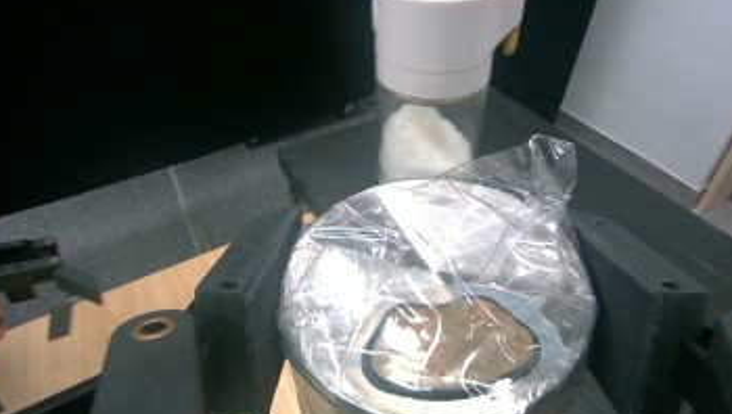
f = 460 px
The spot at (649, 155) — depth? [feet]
5.1 ft
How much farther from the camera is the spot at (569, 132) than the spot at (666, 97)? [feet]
1.3 ft
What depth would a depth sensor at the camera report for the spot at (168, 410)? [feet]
0.2 ft
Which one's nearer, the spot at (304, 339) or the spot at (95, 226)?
The spot at (304, 339)
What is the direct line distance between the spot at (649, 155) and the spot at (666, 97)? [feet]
0.7 ft
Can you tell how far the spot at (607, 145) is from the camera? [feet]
5.5 ft
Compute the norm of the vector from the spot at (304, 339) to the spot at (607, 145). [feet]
6.1 ft
